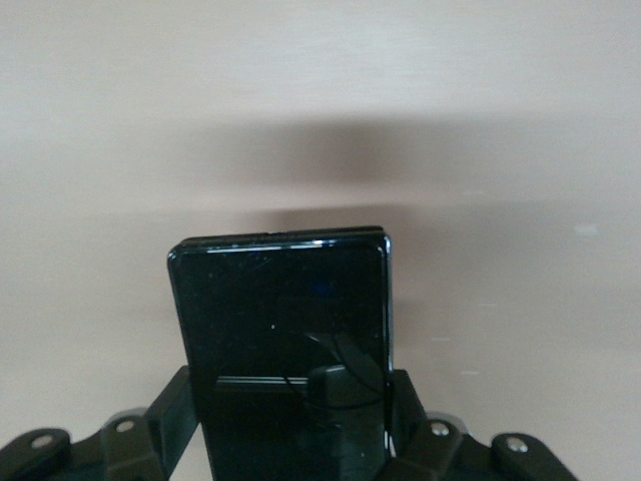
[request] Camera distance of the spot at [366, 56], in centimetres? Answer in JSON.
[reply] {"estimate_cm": 17.3}
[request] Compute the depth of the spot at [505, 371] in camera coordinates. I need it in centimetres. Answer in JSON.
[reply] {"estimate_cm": 21.5}
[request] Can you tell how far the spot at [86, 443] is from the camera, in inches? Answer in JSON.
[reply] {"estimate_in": 4.3}
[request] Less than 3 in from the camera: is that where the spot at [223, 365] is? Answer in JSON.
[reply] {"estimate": false}
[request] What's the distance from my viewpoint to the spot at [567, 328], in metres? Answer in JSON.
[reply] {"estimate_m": 0.203}
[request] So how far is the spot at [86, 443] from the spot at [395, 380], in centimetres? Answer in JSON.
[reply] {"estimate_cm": 9.8}
